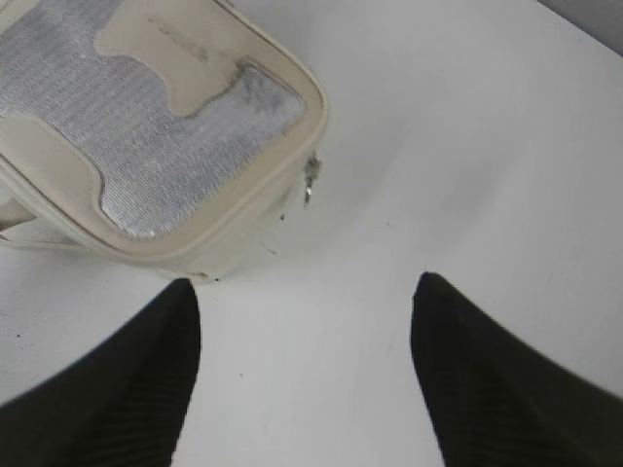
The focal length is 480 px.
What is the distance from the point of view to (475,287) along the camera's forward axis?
37.4cm

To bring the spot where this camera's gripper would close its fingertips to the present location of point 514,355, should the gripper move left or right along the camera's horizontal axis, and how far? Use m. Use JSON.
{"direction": "right", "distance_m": 0.035}

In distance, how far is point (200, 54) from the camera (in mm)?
243

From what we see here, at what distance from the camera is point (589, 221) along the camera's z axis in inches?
15.64

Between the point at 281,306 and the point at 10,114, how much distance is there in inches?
8.35

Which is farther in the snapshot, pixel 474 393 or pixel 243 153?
pixel 243 153

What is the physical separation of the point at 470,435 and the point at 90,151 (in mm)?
206

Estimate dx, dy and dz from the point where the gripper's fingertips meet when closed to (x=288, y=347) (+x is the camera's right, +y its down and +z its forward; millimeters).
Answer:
(-17, 72, 231)

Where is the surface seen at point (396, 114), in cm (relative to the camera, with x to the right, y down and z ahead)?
(7.2, -8.8, 41.2)

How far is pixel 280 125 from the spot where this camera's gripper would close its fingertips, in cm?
13.5

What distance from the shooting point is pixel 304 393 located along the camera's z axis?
0.345 meters

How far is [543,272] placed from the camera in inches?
15.03

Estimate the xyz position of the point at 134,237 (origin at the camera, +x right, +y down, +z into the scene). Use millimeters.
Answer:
(-81, 10, 217)

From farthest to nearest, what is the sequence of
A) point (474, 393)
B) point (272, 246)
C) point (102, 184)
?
point (272, 246), point (102, 184), point (474, 393)

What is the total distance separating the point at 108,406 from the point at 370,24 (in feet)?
1.392

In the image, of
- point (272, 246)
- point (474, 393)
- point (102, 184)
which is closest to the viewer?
point (474, 393)

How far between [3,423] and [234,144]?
17.8cm

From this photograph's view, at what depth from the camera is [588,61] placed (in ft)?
1.443

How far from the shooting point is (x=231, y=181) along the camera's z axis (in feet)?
0.745

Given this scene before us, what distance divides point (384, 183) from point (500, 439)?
328mm

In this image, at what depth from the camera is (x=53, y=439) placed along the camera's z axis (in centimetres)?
6.1

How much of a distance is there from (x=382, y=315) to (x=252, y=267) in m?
0.105

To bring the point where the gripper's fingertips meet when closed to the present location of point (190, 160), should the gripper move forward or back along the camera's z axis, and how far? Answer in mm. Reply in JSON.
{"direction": "forward", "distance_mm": 107}

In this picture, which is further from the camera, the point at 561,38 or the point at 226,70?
the point at 561,38

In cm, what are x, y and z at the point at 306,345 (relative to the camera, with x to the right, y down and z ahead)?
(-0.6, 9.6, 35.3)

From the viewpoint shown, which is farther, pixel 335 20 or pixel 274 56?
pixel 335 20

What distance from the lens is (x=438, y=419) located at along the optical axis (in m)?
0.106
